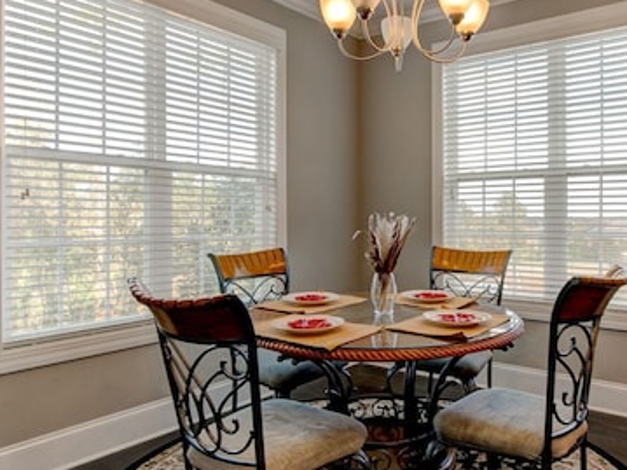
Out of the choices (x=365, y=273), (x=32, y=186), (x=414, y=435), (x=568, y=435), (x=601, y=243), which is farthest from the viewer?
(x=365, y=273)

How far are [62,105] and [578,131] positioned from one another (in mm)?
3026

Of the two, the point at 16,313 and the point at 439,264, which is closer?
the point at 16,313

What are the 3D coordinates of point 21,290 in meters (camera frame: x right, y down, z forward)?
(-1.35, 0.26, 2.72)

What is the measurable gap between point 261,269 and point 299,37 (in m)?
1.86

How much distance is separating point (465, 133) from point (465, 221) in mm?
656

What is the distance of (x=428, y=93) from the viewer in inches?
159

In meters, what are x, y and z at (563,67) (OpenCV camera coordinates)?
(1.68, -1.13, 3.36)

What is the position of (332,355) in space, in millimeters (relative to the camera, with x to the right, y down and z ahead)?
(71, 392, 1750)

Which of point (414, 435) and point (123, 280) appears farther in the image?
point (123, 280)

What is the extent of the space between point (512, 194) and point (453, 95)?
2.96 ft

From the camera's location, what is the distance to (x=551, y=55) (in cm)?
341

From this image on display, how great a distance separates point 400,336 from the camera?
1911mm

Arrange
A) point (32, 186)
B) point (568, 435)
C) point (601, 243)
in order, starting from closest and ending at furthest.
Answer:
point (568, 435) → point (32, 186) → point (601, 243)

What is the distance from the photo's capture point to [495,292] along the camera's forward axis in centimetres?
353

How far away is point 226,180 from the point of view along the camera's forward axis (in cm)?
359

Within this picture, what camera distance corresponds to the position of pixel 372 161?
4.42 metres

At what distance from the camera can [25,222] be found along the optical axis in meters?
2.72

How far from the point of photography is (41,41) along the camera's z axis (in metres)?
2.74

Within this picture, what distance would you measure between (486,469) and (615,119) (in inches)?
88.5

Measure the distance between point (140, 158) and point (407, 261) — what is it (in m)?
2.13

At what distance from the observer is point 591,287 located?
1.63m

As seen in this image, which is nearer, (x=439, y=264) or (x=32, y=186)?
(x=32, y=186)
